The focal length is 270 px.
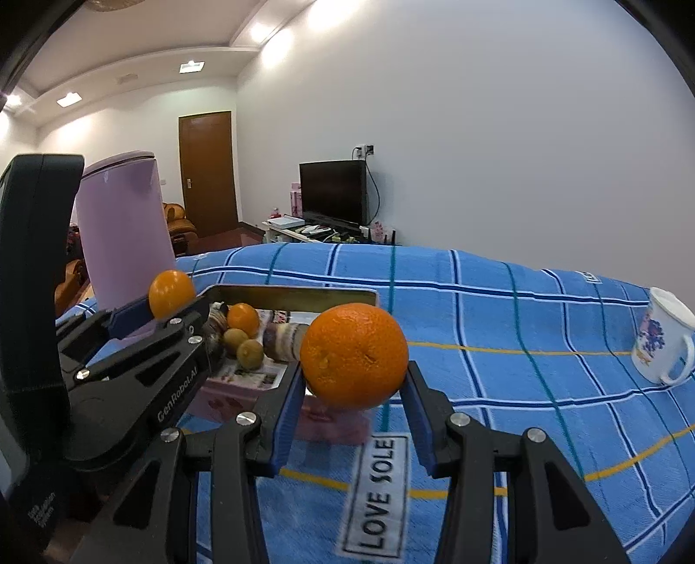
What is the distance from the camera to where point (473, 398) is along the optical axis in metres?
0.20

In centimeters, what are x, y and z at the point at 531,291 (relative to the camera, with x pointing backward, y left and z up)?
(-28.3, -23.0, 1.0)

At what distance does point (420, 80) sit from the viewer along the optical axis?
112.4 cm

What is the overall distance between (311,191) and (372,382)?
220.3 centimetres

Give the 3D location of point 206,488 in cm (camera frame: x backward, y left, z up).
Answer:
(-11.8, 9.1, -11.9)

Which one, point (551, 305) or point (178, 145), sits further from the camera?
point (178, 145)

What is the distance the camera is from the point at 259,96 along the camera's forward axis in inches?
101.30

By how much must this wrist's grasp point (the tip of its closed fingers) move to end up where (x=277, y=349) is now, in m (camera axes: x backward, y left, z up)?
(-0.098, 0.066, -0.008)

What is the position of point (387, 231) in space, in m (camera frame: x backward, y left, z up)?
(-1.645, -0.233, 0.430)

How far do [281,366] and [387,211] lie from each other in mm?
1623

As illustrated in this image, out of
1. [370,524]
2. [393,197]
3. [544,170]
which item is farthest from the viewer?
[393,197]

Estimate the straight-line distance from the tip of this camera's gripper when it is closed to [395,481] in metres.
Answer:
0.08

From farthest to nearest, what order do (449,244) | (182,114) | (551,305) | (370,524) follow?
(182,114) > (449,244) > (551,305) > (370,524)

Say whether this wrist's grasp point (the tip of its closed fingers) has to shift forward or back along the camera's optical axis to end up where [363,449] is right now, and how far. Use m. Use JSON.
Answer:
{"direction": "forward", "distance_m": 0.035}

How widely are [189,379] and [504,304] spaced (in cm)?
31.7

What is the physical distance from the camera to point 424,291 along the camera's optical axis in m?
0.31

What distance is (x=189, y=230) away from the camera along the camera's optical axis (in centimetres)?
275.1

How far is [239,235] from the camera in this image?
12.360 ft

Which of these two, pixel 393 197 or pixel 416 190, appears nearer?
pixel 416 190

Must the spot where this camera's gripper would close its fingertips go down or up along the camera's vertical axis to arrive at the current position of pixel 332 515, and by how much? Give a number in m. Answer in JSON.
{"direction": "down", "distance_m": 0.091}

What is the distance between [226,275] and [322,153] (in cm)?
206.5

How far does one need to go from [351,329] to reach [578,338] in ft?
1.08

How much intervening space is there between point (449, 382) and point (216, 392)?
189mm

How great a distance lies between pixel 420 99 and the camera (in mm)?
1183

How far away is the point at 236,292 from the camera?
0.30 metres

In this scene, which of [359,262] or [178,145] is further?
[178,145]

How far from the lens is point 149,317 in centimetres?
15.0
